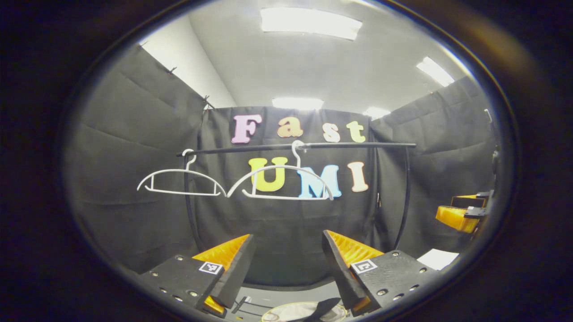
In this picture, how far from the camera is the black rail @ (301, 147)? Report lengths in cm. Looks like 46 cm.
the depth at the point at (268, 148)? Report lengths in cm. Roughly 48 cm.
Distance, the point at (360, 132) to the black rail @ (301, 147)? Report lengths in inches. Straight line: 49 in.
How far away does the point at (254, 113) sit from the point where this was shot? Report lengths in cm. Approximately 139 cm.
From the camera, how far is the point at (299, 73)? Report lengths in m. The depth is 2.18 m.
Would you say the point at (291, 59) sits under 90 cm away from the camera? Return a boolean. false
